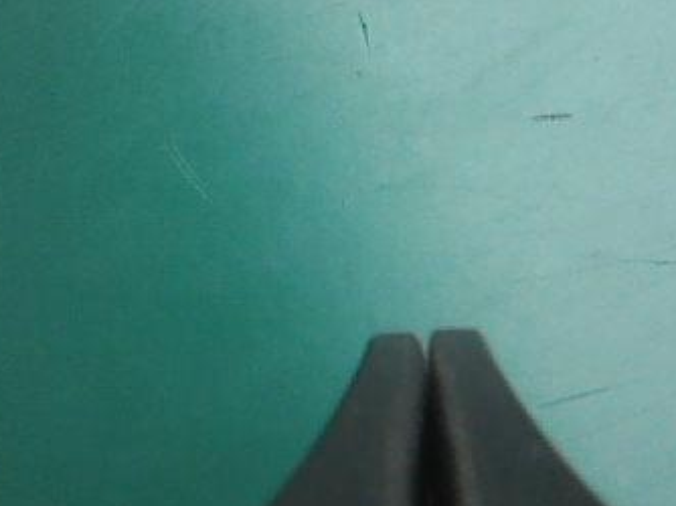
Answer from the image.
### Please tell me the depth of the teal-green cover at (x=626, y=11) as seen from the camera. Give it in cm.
22.4 cm

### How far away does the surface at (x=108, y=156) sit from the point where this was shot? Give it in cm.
23.5 cm

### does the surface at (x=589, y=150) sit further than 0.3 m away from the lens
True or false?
false

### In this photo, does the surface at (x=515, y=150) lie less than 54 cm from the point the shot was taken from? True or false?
true

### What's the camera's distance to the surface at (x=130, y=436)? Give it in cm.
22.1 cm

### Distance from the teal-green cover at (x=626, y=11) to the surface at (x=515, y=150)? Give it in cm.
4.3 cm

